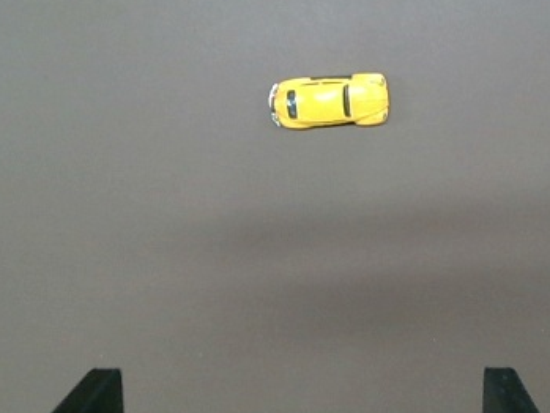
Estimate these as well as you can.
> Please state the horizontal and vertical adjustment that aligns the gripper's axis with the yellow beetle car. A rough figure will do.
The in-plane displacement between the gripper axis and the yellow beetle car amounts to 1 cm to the right and 7 cm up.
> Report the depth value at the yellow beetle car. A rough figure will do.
Measured from the camera, the yellow beetle car is 55 cm away.
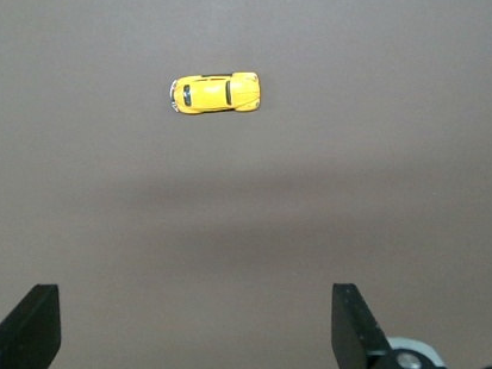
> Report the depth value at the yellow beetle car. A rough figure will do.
Measured from the camera, the yellow beetle car is 55 cm away.
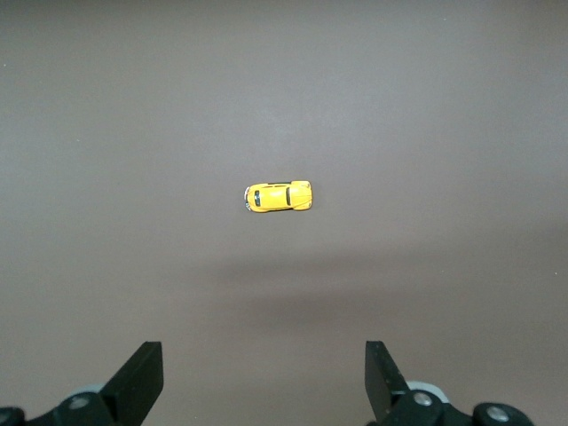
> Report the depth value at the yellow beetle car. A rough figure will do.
Measured from the camera, the yellow beetle car is 54 cm away.
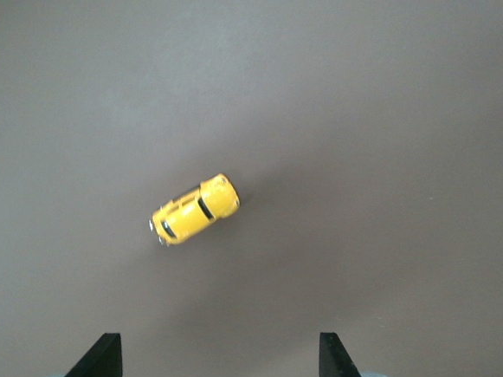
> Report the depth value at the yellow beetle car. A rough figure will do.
Measured from the camera, the yellow beetle car is 38 cm away.
